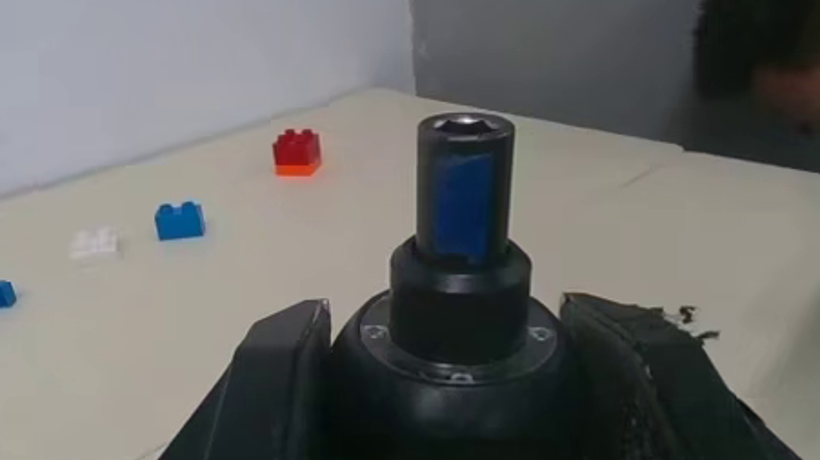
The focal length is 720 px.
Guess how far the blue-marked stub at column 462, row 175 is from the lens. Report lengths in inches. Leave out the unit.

2.9

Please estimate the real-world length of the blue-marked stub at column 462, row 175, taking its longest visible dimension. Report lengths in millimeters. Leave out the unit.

11

